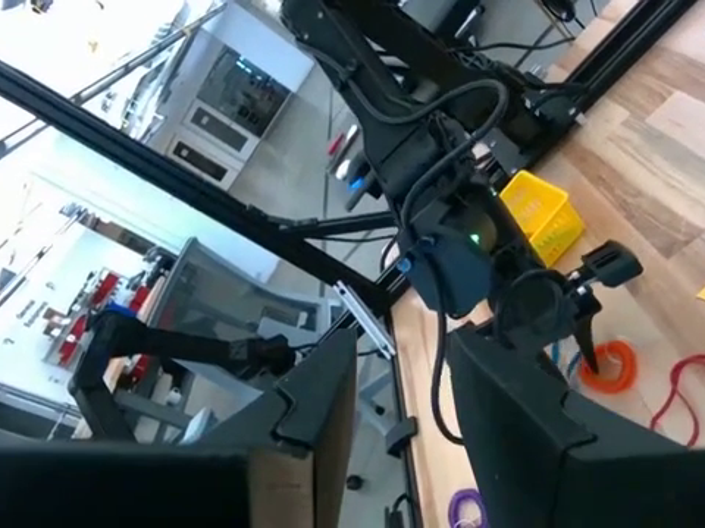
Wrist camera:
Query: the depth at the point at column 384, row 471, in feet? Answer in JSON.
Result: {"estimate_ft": 6.1}
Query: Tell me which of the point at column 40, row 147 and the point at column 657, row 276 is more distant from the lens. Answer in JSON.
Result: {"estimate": "point at column 40, row 147"}
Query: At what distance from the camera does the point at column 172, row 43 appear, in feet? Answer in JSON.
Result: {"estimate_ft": 14.8}
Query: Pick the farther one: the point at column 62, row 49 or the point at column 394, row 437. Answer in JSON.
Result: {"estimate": "point at column 62, row 49"}
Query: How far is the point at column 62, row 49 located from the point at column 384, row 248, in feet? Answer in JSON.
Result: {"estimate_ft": 12.7}
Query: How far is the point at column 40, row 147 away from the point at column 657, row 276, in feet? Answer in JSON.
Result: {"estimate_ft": 14.0}
